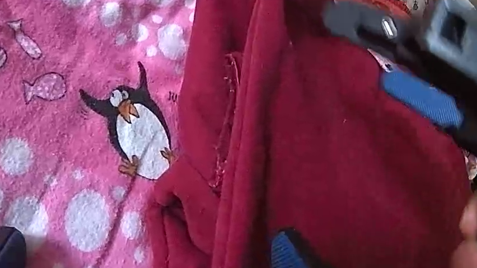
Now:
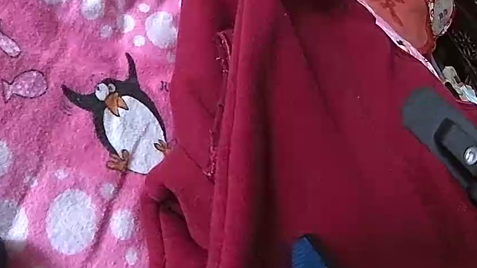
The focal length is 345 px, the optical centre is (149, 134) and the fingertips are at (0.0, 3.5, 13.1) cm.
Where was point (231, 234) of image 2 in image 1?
[234, 240]
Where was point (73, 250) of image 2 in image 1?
[89, 247]
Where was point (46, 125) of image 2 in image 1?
[64, 127]
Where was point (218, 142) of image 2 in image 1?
[225, 158]
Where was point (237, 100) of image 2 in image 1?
[244, 121]
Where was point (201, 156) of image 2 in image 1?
[206, 169]
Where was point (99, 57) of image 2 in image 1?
[114, 64]
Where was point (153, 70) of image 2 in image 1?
[162, 80]
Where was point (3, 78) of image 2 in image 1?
[24, 79]
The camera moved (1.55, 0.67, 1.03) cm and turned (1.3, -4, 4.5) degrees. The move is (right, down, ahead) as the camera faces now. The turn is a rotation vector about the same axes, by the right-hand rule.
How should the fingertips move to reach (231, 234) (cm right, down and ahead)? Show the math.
Same point in image 1: (234, 240)
Lens distortion: small
With the camera's turn undone = (234, 240) rotated by (-1.3, 4, -4.5) degrees = (269, 243)
Disparity in x = 269 - 231 = 38 px
Pixels from centre = 269 - 149 = 120 px
Depth = (focal length · move right - pixels from centre · move ahead) / disparity = (345 · 1.55 - 120 · 1.03) / 38 = (534.75 - 123.6) / 38 = 411.15 / 38 = 10.8 cm
Right of the camera ≈ 2.7 cm
Down from the camera ≈ 3.3 cm
From the fingertips = (right, down, depth) - fingertips = (2.7, 3.3, 10.8) - (0.0, 3.5, 13.1) = (2.7, -0.2, -2.3) cm
Would the fingertips close on that exact spot? maybe
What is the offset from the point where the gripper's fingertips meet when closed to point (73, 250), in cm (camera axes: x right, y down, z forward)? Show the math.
Same point in image 1: (89, 247)
Lens distortion: small
With the camera's turn undone = (89, 247) rotated by (-1.3, 4, -4.5) degrees = (122, 258)
Disparity in x = 122 - 73 = 49 px
Pixels from centre = 122 - 149 = -27 px
Depth = (focal length · move right - pixels from centre · move ahead) / disparity = (345 · 1.55 - (-27) · 1.03) / 49 = (534.75 - (-27.81)) / 49 = 562.56 / 49 = 11.5 cm
Right of the camera ≈ -2.7 cm
Down from the camera ≈ 4.1 cm
From the fingertips = (right, down, depth) - fingertips = (-2.7, 4.1, 11.5) - (0.0, 3.5, 13.1) = (-2.7, 0.6, -1.6) cm
Would the fingertips close on that exact spot? maybe
